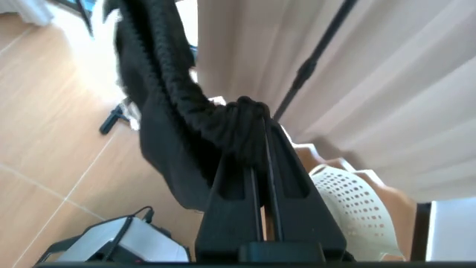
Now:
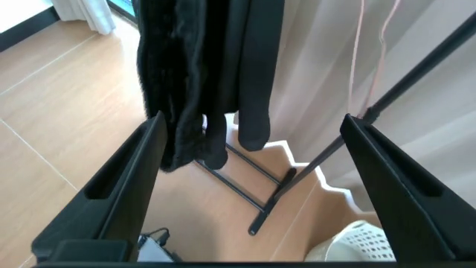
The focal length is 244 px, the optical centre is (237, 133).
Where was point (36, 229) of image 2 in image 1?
[14, 236]
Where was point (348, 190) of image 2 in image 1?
[311, 144]
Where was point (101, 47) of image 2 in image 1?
[42, 40]
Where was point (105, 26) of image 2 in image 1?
[42, 16]
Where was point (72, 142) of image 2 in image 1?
[33, 144]
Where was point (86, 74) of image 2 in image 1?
[32, 72]
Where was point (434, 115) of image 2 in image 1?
[368, 59]
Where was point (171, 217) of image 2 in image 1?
[153, 198]
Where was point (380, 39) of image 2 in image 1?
out of view
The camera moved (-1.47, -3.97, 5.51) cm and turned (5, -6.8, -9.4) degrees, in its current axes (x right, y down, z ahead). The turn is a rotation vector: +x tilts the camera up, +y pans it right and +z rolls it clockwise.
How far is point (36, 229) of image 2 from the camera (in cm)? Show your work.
Match in image 1: (14, 236)
Lens distortion: too large to triangulate
Depth by eye ≈ 104.2 cm
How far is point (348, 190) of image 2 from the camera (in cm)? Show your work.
Match in image 1: (311, 144)
Lens distortion: small
Without the rotation = (311, 144) rotated by (-5, 6.8, 9.4) degrees = (340, 181)
Disparity in y = 181 - 190 = -9 px, too small to triangulate
Depth by eye ≈ 126.4 cm
